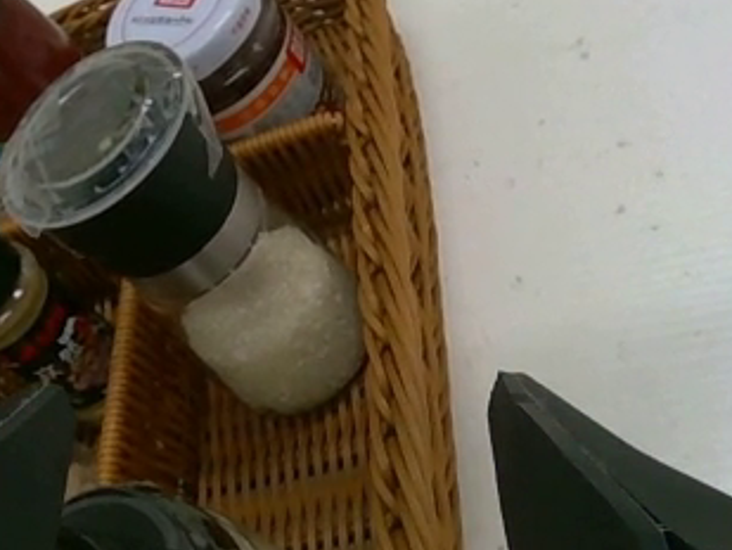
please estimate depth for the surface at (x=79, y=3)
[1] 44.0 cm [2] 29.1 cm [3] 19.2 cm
[1] 44.0 cm
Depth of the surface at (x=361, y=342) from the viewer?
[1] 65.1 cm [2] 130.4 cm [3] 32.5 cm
[3] 32.5 cm
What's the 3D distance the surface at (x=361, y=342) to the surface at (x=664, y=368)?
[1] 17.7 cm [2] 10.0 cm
[2] 10.0 cm
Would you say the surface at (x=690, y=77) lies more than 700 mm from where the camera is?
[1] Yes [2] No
[2] No
